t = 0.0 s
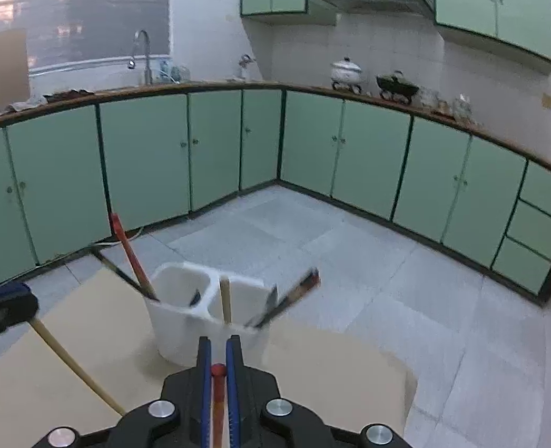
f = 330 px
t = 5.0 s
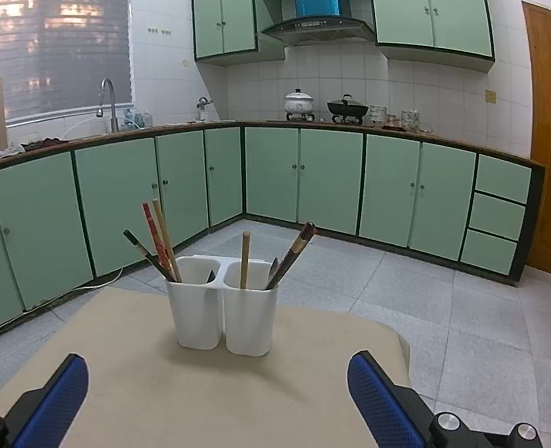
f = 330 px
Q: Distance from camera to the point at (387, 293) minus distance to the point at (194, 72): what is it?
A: -3.2 ft
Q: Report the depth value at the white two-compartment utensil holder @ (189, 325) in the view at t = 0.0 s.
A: 1.1 ft
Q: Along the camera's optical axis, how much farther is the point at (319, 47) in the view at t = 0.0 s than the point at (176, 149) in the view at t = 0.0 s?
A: 2.7 ft
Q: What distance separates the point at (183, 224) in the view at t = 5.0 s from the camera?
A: 6.6 ft
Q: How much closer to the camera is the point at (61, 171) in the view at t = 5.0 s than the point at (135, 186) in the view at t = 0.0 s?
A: 0.9 ft
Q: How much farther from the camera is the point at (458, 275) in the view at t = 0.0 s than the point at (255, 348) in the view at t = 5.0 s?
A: 4.0 ft
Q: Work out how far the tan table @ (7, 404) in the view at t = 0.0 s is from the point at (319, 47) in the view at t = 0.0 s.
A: 9.6 ft
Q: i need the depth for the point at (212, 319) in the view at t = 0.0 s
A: 1.1 ft
